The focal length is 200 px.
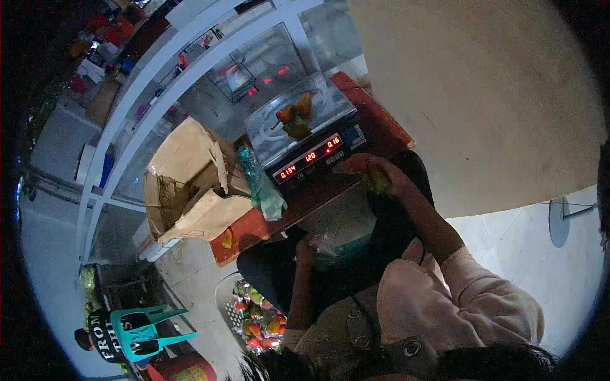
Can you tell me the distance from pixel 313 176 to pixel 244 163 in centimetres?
23.7

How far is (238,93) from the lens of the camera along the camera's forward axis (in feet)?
10.471

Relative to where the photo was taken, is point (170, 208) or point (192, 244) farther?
point (192, 244)

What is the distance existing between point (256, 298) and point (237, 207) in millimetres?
431

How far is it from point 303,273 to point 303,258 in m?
0.050

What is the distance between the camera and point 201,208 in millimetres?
462

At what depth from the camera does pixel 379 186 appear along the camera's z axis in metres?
0.455

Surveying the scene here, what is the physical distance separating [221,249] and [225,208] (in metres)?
0.263

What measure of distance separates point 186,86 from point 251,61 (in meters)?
3.252

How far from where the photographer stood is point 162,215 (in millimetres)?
583

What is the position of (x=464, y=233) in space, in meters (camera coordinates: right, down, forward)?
(0.817, 0.255, 0.803)

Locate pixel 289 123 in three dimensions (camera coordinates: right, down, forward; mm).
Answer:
(-74, -194, 577)

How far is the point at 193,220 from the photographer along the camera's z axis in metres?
0.482

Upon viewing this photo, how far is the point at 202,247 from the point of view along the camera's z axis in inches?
52.05

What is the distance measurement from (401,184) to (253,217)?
0.484m

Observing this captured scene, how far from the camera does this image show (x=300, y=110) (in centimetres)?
57.2

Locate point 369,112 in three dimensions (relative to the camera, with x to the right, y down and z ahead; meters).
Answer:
(0.200, -0.263, 0.641)

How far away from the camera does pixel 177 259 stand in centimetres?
129.6

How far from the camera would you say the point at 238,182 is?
581 millimetres
